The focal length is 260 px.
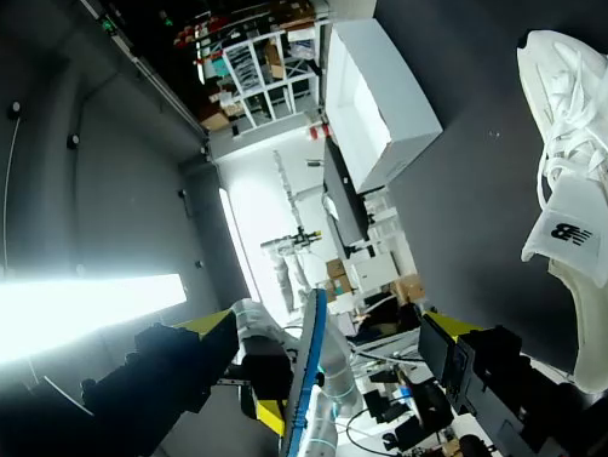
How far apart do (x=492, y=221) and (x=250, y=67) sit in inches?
148.74

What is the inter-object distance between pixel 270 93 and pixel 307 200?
7.036 ft

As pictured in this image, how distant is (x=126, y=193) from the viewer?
2.958 meters

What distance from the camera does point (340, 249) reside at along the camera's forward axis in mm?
3208

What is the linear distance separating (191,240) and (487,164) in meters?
4.984

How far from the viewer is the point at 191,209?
15.864 feet

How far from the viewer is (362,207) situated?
62.73 inches

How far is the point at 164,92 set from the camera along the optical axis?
3282mm

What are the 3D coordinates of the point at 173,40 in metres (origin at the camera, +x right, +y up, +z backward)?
(-2.071, 2.797, -2.730)

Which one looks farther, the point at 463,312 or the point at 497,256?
the point at 463,312

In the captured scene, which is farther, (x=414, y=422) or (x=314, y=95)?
(x=314, y=95)

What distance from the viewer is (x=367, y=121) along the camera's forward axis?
703 millimetres

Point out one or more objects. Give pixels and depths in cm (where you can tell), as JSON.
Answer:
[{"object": "white box", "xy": [383, 103], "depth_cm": 36.4}, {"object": "shoe", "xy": [589, 232]}]

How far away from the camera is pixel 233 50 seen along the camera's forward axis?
2635mm

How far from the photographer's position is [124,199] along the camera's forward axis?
2884 millimetres

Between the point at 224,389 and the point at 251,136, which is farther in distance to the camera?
the point at 251,136

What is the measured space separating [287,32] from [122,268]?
3.538 m

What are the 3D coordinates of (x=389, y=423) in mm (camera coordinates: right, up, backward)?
(1544, -3837, -3724)
